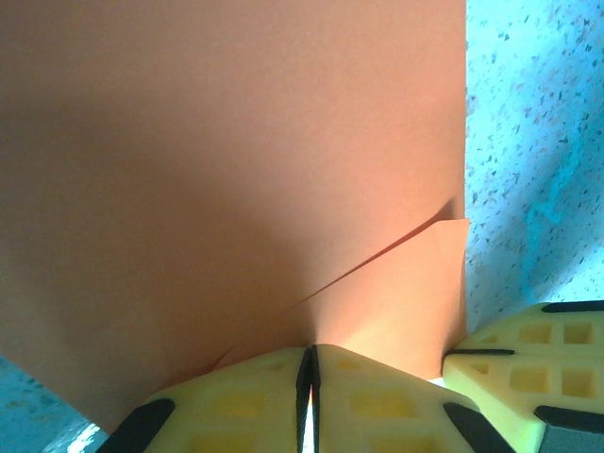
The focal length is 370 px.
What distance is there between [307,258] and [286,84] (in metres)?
0.04

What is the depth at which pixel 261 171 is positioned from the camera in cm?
6.5

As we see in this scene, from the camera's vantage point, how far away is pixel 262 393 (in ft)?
0.22

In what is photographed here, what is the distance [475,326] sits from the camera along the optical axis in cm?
13.7

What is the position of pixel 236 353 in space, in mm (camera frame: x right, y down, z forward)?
(-14, 27, 79)

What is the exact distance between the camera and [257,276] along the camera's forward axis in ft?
0.24

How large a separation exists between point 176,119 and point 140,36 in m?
0.01

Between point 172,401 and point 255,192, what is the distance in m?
0.04

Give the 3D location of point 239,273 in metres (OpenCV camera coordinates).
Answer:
(-0.012, 0.009, 0.071)

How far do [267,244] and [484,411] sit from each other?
0.309 ft

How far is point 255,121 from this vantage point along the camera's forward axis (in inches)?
2.39

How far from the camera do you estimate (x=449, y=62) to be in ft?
0.26

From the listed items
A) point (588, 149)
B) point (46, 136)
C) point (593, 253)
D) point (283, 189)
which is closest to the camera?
point (46, 136)

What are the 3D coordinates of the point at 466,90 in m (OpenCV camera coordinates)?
(0.038, -0.031, 0.084)

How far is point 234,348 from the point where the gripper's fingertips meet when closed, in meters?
0.02

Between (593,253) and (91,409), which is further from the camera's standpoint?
(593,253)

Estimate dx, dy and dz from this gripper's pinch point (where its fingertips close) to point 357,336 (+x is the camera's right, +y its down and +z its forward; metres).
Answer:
(0.014, -0.004, 0.006)

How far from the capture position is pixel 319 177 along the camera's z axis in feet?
0.24

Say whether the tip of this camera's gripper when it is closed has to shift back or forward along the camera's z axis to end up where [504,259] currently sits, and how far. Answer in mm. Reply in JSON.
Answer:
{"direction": "forward", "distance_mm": 34}

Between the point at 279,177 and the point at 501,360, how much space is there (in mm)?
100

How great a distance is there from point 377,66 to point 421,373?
0.10 m

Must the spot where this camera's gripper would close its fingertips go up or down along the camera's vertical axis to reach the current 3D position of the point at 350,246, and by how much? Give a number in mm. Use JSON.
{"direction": "up", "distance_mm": 29}

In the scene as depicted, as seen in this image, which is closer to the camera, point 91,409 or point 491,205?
point 91,409

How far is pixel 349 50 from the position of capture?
6.5cm

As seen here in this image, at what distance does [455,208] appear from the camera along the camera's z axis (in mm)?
100

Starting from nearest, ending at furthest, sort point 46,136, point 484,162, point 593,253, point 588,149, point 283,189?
1. point 46,136
2. point 283,189
3. point 484,162
4. point 588,149
5. point 593,253
